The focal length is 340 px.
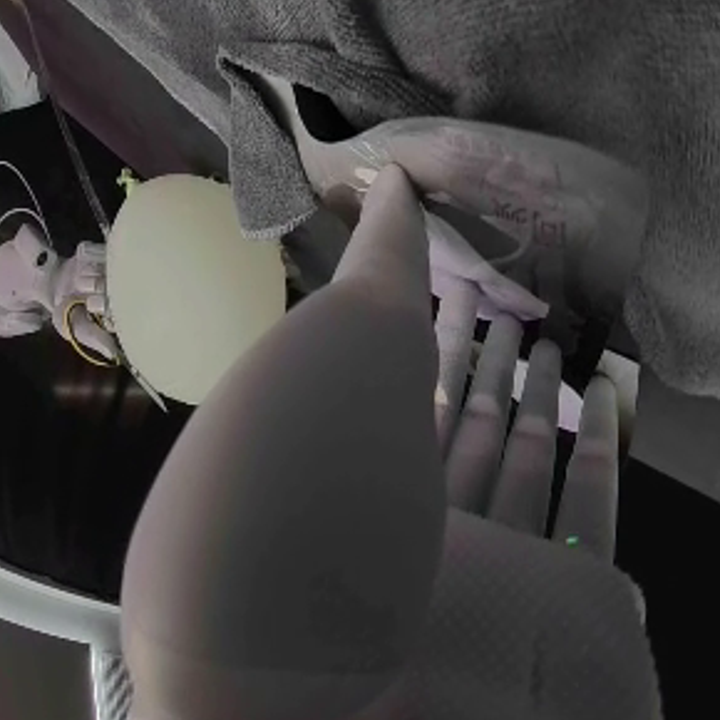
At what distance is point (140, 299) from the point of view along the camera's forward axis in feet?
0.755

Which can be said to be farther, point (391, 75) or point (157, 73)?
point (157, 73)

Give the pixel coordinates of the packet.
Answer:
(502, 204)

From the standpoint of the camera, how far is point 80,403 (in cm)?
104.1

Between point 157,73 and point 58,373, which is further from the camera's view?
point 58,373

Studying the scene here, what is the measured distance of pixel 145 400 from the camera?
47.79 inches

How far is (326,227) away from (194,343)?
0.130m

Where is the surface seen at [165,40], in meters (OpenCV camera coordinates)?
(-0.090, -0.116, 0.111)

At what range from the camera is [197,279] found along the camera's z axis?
0.239m

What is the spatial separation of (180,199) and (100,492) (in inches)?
56.15

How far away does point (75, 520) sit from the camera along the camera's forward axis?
1074 mm

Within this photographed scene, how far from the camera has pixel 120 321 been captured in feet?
0.767

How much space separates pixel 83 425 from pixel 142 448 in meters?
0.264

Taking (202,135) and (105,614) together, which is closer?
(202,135)

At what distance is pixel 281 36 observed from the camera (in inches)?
3.34

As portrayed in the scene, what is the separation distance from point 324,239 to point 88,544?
64.13 inches

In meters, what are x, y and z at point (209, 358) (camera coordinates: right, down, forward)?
(-0.124, 0.000, 0.261)

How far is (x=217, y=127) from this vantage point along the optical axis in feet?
0.566
